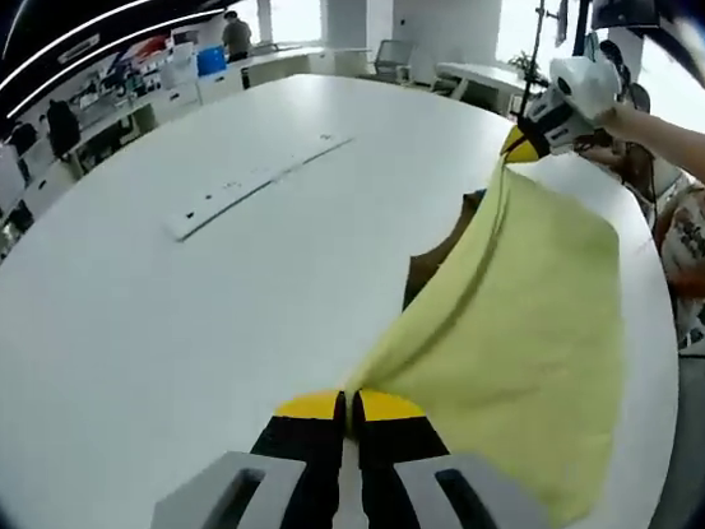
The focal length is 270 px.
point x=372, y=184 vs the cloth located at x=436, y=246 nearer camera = cloth located at x=436, y=246
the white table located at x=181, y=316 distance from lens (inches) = 7
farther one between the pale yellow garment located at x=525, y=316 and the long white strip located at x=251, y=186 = long white strip
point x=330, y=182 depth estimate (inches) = 11
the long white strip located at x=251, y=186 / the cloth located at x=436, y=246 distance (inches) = 8
